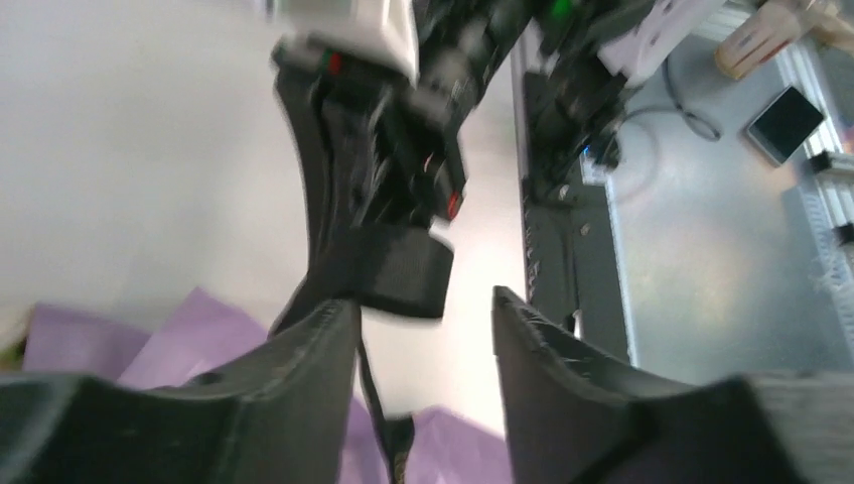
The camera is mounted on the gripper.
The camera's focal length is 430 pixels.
(1) Which direction should the gripper move sideways to line up with the ribbon at (395, 439)?
(a) left
(b) right
Solution: a
(2) For moving the paper at (191, 323) to the ribbon at (395, 439), state the direction in the image: up or down.
(a) up
(b) down
Solution: b
(3) The ribbon at (395, 439): which way does the paper at (191, 323) have to move to get there, right or left?
(a) right
(b) left
Solution: a
